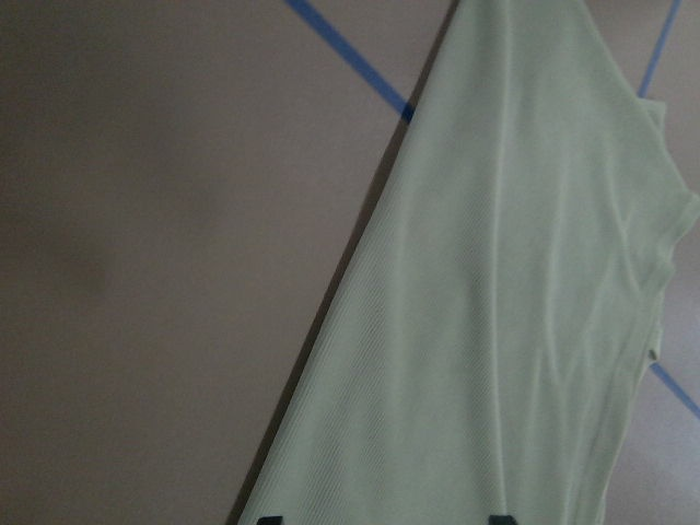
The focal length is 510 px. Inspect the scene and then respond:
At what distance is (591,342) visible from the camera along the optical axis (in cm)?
41.4

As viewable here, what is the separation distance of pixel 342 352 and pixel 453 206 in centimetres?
11.6

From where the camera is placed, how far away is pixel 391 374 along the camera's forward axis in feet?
0.972

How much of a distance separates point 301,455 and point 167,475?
65 millimetres

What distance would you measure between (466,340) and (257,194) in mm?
169

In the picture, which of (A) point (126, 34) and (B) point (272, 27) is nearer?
(A) point (126, 34)

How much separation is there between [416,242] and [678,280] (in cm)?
33.1

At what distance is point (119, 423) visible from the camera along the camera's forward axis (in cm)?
22.0

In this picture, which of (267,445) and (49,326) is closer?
(49,326)

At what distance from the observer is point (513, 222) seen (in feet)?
1.158

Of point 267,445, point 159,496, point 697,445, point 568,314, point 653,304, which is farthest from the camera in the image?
point 697,445

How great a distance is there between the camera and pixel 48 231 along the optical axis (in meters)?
0.201

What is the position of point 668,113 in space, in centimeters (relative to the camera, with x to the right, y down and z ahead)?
(28.8, -13.8, 45.9)

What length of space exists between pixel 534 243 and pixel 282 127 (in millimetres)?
208

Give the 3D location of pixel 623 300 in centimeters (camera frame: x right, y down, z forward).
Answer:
(23.4, 3.0, 43.5)

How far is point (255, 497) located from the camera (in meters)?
0.250

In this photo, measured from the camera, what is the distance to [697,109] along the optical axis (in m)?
0.488

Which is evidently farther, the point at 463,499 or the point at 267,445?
the point at 463,499

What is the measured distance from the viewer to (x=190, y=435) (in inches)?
9.32

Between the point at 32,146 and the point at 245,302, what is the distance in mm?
110

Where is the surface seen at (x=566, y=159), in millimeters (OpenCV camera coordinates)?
(161, -79, 380)

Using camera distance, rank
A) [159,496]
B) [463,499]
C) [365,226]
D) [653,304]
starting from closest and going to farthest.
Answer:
1. [159,496]
2. [365,226]
3. [463,499]
4. [653,304]

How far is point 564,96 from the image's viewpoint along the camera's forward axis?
375 millimetres
